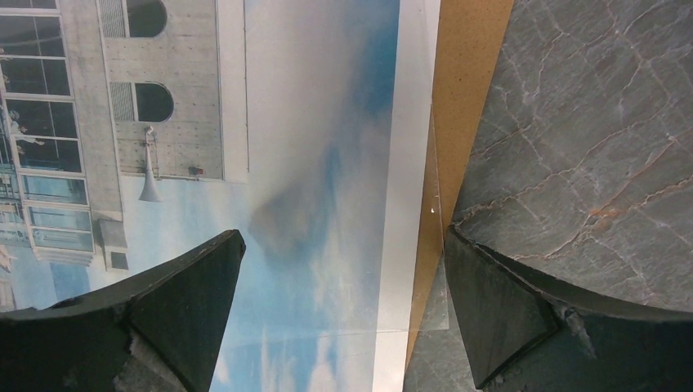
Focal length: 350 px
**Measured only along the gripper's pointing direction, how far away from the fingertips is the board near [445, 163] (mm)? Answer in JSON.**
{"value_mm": 20}

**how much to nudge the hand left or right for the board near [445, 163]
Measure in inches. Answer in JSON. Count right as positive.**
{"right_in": 1.7}

